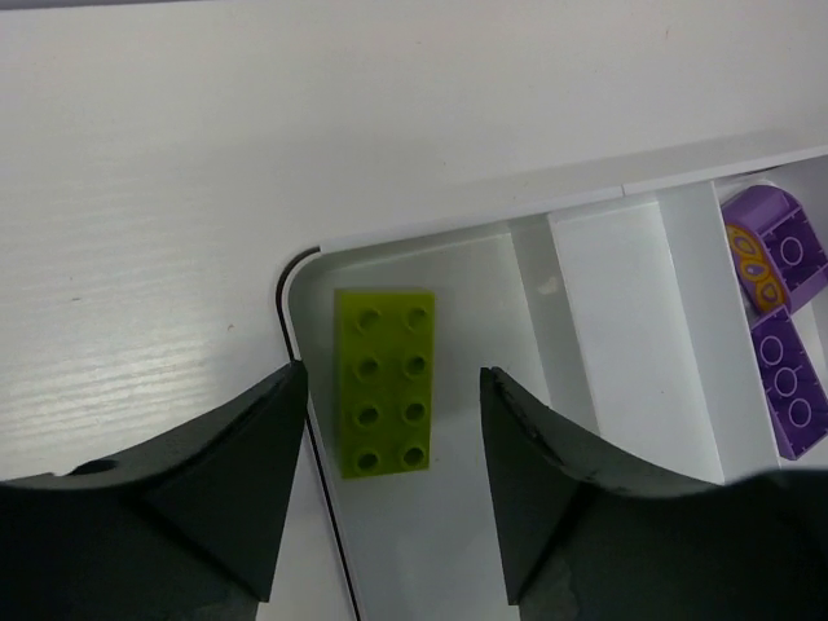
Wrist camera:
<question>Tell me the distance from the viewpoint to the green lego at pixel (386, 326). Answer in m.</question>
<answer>Depth: 0.18 m.</answer>
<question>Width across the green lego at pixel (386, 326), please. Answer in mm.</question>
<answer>34 mm</answer>
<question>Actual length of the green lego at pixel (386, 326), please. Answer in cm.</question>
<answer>6 cm, roughly.</answer>
